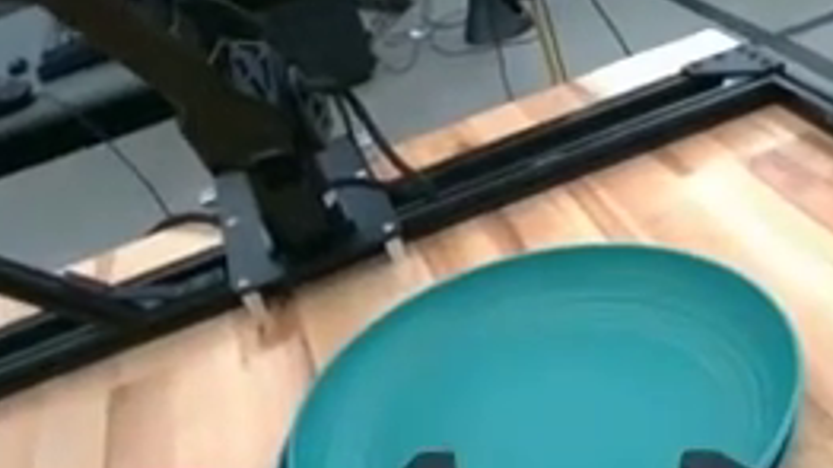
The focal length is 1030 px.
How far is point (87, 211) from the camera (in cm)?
257.2
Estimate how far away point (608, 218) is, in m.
0.69
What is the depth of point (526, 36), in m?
3.30
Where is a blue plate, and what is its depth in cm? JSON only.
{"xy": [596, 358], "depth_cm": 55.4}
